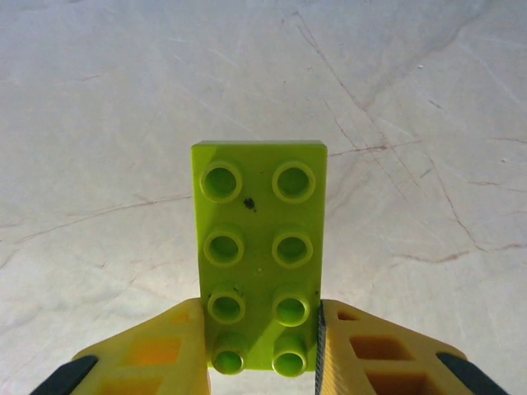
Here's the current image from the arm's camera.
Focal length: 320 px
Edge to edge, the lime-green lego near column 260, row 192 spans 1.2 inches.
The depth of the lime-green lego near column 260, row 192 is 3.0 inches.
